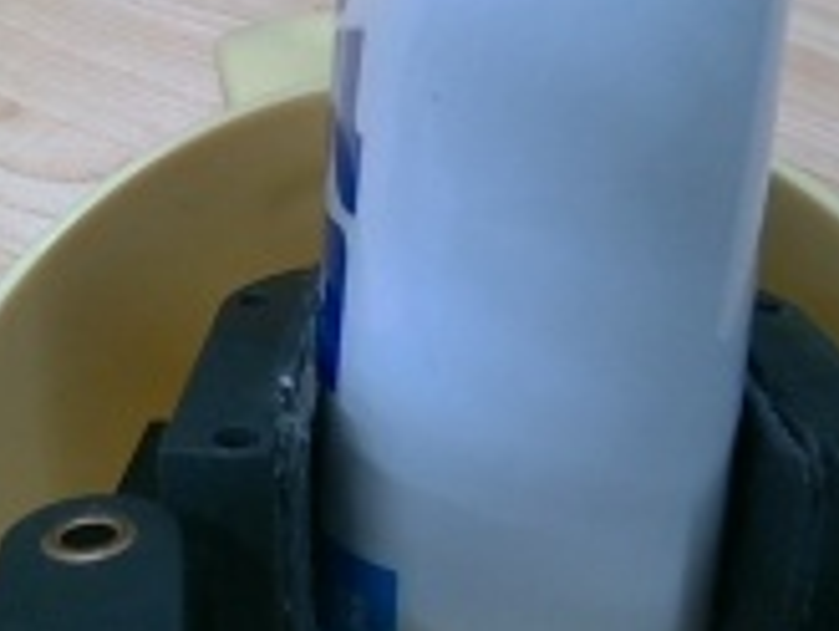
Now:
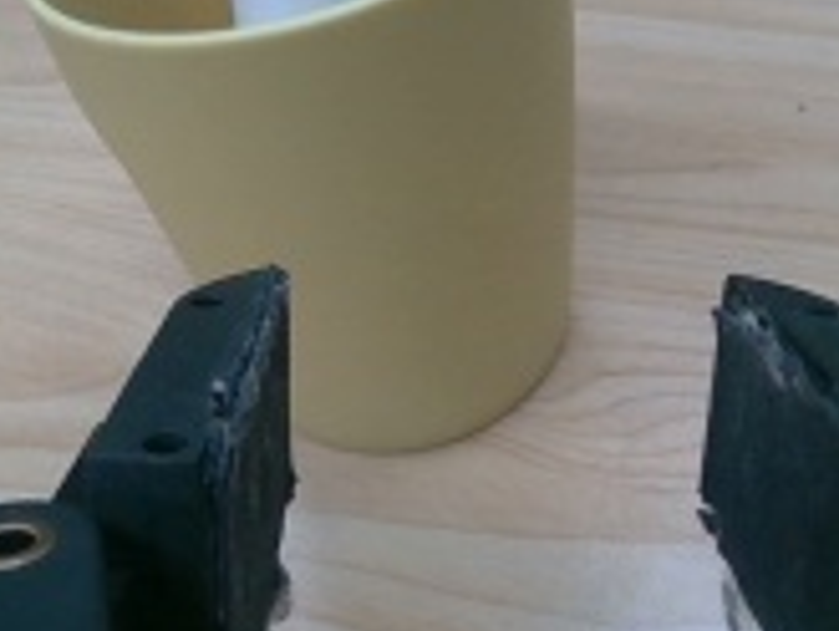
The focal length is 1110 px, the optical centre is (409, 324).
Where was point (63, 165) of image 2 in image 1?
out of view
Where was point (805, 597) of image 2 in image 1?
on the gripper
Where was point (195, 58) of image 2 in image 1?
out of view
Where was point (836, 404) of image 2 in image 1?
on the gripper
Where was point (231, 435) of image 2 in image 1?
on the gripper
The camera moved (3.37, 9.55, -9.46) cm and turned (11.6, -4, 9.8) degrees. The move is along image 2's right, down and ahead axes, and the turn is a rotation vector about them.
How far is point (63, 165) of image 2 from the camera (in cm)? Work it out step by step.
In image 1: out of view, so can't triangulate
Depth ≈ 31.2 cm
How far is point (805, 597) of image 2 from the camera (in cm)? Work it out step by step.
In image 1: it moves with the camera, so can't triangulate
Depth ≈ 8.6 cm
